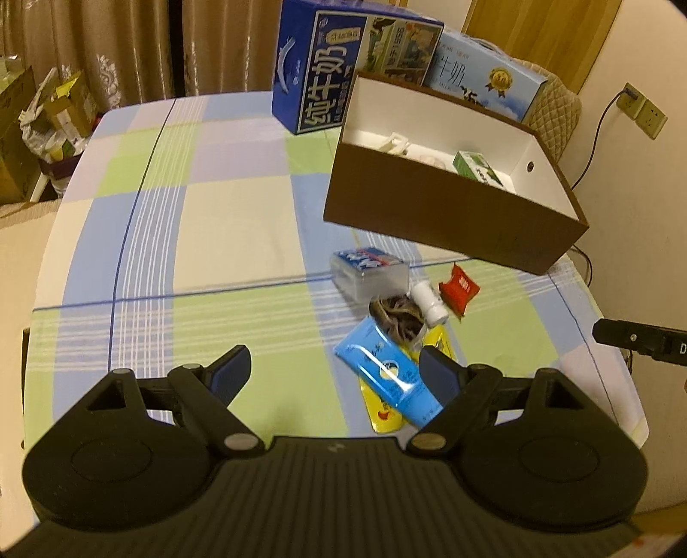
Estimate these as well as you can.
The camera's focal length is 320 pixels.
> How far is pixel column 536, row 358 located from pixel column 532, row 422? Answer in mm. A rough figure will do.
350 mm
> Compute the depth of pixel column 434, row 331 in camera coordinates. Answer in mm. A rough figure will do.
309 mm
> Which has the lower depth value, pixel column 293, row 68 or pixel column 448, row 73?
pixel column 293, row 68
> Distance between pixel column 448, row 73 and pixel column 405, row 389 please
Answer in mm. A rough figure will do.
591 mm
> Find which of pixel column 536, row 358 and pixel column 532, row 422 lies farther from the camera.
pixel column 536, row 358
